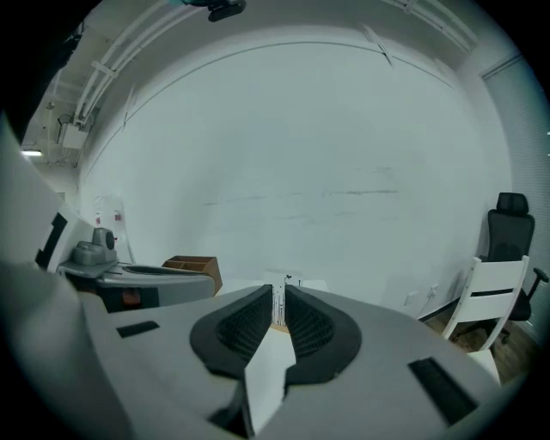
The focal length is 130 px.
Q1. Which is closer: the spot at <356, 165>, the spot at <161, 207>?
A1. It looks like the spot at <356, 165> is nearer.

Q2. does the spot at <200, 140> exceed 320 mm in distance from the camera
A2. yes

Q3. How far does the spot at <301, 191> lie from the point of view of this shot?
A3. 590 mm.

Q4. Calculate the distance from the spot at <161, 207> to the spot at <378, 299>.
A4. 1528 mm or so.

